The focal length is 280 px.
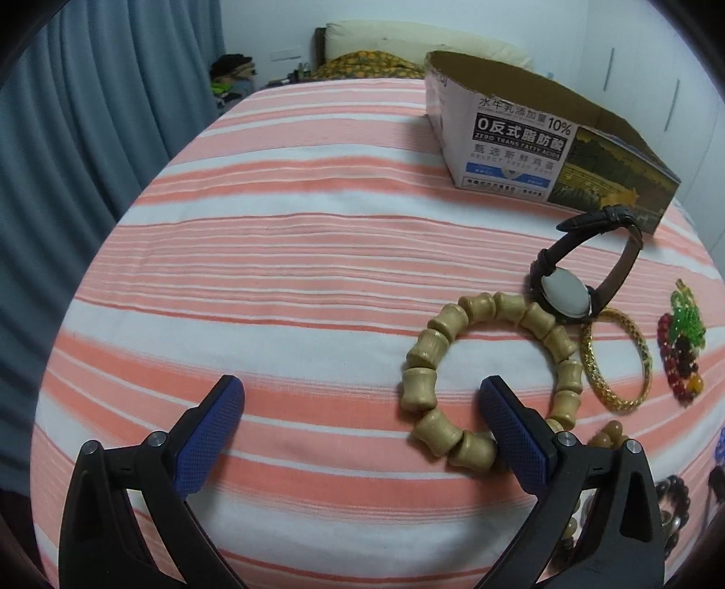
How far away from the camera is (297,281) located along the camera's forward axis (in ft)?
0.42

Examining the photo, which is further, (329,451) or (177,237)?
(177,237)

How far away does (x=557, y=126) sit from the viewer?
0.12m

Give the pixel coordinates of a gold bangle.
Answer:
[607,394]

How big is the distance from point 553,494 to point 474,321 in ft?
0.26

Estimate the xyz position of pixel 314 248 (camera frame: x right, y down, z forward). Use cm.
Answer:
(-2.3, -2.7, 14.1)

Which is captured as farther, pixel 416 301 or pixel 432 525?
pixel 416 301

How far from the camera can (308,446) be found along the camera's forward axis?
87 mm

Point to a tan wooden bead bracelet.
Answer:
(426, 357)

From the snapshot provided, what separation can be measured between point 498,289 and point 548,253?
32mm

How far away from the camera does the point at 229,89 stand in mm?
1251

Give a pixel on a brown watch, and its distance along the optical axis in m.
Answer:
(564, 295), 0.114 m

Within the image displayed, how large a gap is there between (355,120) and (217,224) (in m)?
0.19

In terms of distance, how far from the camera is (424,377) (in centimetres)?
9.3

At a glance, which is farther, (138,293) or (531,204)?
(531,204)

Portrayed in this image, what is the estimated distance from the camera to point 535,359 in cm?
10.3

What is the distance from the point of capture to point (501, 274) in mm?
131

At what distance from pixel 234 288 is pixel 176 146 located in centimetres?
142.4

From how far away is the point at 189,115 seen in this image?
989 mm

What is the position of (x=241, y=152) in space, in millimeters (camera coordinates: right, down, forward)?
(-111, -138, 219)
